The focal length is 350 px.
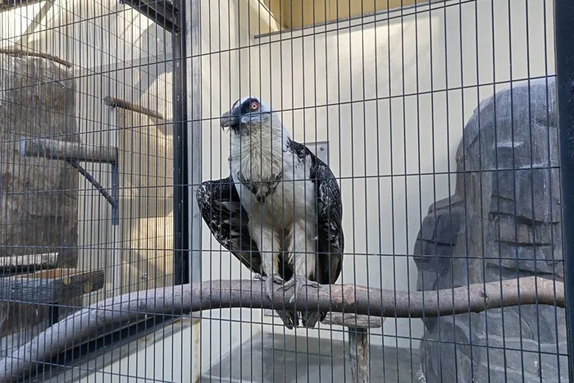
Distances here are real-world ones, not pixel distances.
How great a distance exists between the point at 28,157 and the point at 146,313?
1571 millimetres

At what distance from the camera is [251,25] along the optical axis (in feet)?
12.9

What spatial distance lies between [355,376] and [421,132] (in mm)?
2360

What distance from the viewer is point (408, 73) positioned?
3.62m

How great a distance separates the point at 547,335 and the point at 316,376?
1.85 meters

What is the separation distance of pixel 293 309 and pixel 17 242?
6.71 feet

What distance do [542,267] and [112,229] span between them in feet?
10.4

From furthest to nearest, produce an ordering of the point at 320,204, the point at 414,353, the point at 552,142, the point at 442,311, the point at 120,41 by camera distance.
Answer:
1. the point at 414,353
2. the point at 120,41
3. the point at 552,142
4. the point at 320,204
5. the point at 442,311

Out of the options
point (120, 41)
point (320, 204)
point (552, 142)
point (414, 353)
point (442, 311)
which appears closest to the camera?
point (442, 311)

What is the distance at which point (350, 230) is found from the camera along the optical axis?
381 cm

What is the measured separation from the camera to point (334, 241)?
207 centimetres

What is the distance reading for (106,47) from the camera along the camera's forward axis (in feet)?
9.85

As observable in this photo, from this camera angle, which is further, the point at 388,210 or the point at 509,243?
the point at 388,210

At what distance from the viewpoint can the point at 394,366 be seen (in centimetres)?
344

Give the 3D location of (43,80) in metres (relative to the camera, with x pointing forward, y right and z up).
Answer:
(2.60, -1.79, 0.81)

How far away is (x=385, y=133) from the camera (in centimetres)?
365

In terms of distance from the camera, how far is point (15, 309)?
94.2 inches

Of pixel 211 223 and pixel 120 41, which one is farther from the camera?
pixel 120 41

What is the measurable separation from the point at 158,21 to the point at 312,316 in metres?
2.72

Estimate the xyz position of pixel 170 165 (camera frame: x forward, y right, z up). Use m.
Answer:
(3.24, -1.07, 0.24)

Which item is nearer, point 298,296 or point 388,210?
point 298,296

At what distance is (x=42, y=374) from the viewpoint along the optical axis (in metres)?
2.20

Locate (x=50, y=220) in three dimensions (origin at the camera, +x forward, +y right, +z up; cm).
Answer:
(256, -171, -21)
